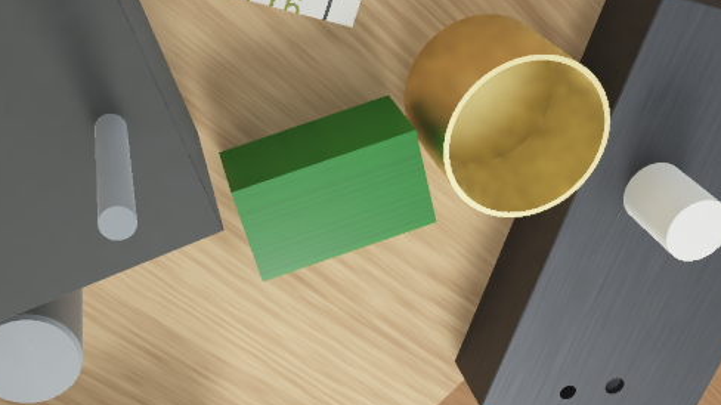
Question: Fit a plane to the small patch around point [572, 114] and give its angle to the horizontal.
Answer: About 90 degrees.

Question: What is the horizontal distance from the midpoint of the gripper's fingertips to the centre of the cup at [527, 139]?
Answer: About 11.9 centimetres.

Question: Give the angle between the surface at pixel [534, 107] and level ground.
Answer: About 0 degrees.

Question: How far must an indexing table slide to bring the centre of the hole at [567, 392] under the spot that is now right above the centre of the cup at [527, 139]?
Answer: About 13.1 centimetres.

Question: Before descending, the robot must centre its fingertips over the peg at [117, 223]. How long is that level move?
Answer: About 2.2 centimetres.

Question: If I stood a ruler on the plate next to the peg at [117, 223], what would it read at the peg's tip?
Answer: About 5.6 centimetres.

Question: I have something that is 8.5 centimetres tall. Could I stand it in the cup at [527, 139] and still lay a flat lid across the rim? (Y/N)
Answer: N.

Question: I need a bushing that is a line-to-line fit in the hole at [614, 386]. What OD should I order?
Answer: About 0.9 centimetres.

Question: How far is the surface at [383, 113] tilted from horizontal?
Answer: About 90 degrees.

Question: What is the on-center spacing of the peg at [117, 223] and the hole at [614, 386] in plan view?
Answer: About 24.9 centimetres.

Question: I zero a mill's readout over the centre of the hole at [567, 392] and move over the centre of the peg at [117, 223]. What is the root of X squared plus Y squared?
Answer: About 23.3 centimetres.

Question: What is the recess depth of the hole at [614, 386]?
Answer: About 0.3 centimetres.

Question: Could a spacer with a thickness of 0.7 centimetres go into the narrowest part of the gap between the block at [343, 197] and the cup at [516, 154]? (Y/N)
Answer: N.

